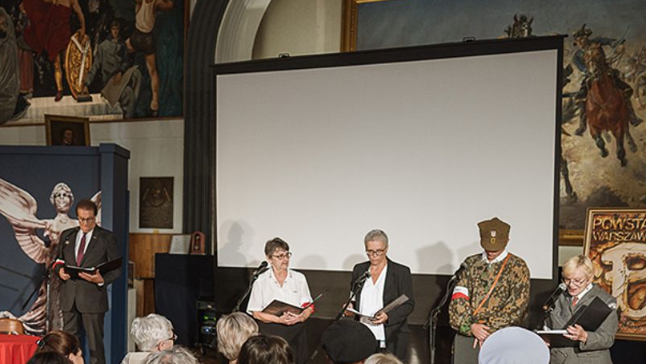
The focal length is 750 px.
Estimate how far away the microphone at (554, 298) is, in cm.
495.3
